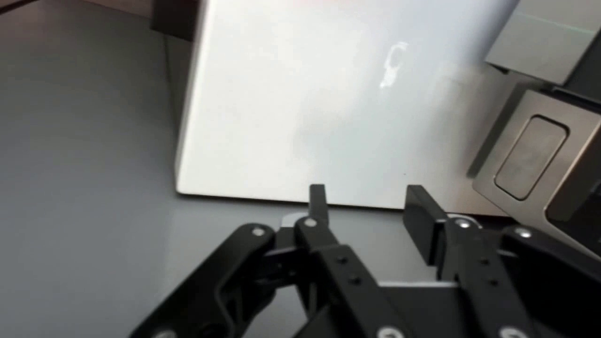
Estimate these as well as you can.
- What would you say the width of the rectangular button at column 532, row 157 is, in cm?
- 2.9 centimetres
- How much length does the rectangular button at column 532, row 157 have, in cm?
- 6.4 centimetres
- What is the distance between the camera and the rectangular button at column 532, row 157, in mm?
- 275 millimetres
